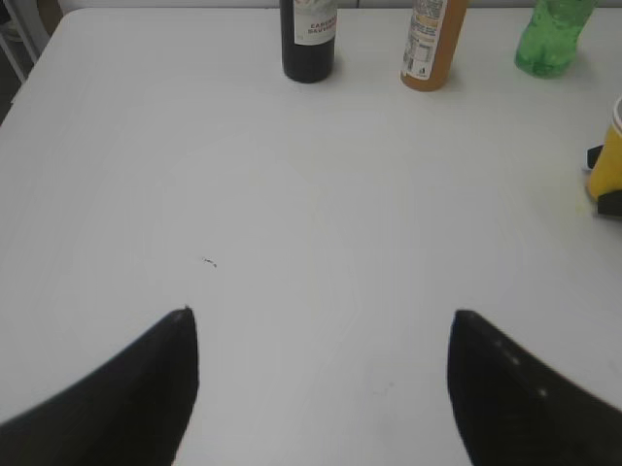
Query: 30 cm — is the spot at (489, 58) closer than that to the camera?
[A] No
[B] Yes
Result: [A]
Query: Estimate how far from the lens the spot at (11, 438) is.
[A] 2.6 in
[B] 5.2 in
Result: [A]
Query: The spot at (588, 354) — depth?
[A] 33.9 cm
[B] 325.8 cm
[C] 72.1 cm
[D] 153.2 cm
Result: [A]
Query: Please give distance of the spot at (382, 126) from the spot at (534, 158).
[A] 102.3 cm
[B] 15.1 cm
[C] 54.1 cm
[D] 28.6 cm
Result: [B]
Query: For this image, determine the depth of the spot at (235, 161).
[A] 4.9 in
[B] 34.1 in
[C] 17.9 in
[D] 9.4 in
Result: [C]
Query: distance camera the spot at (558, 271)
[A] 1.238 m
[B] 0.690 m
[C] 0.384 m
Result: [C]
